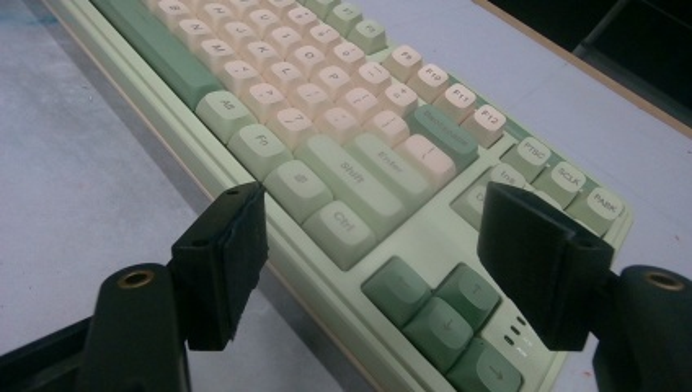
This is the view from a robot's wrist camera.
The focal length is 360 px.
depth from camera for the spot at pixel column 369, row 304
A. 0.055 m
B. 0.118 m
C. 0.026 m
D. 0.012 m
B. 0.118 m
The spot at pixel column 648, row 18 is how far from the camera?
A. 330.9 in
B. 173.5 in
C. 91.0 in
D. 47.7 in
D. 47.7 in
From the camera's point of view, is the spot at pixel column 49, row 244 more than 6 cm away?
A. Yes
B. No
A. Yes
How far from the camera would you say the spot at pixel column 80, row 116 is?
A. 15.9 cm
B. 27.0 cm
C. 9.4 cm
A. 15.9 cm
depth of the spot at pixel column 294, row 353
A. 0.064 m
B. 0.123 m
B. 0.123 m
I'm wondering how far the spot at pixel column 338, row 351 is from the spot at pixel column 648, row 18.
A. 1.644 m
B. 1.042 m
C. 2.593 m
A. 1.644 m
